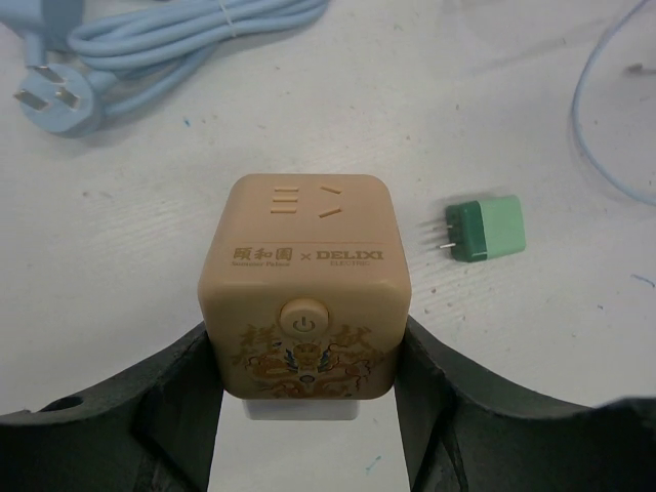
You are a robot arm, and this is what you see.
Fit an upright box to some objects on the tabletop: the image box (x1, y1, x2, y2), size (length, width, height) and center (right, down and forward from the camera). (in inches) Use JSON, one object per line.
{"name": "green usb charger", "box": [442, 196, 526, 262], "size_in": [1.9, 1.6, 1.1], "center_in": [4.2, -0.5, 10.9]}

